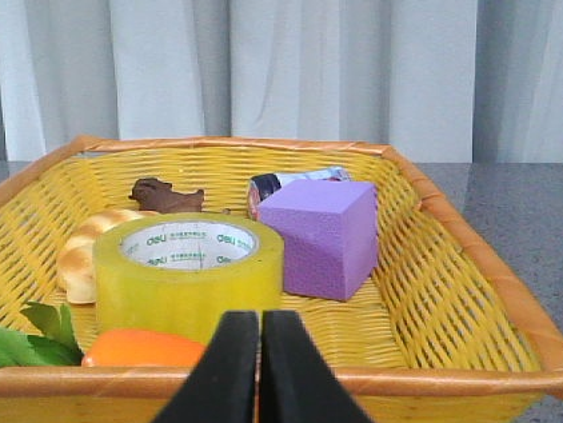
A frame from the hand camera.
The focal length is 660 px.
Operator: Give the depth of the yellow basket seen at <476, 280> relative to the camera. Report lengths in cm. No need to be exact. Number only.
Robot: 32
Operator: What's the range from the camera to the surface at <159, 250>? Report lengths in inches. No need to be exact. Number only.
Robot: 16
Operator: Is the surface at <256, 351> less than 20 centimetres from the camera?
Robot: yes
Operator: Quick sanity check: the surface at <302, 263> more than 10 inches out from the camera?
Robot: yes
